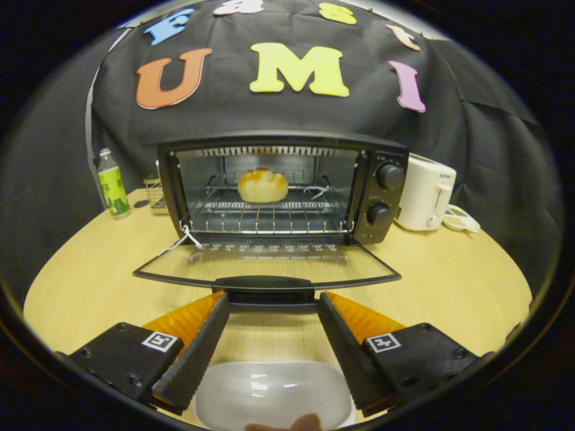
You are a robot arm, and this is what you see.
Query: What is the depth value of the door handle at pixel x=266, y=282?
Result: Somewhere near 148 mm.
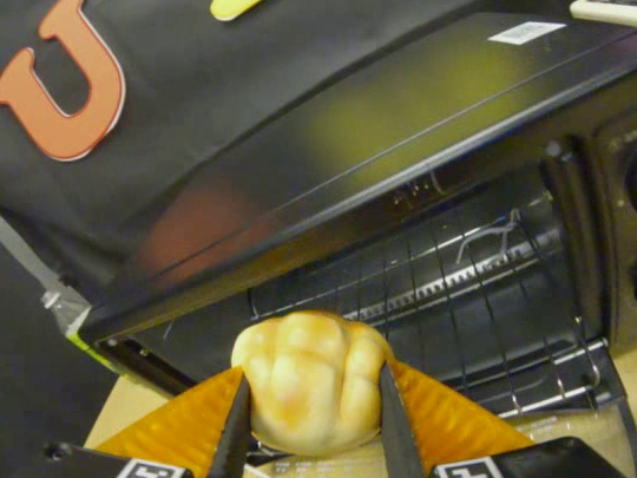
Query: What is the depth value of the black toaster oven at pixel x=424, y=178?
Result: Somewhere near 102 mm.
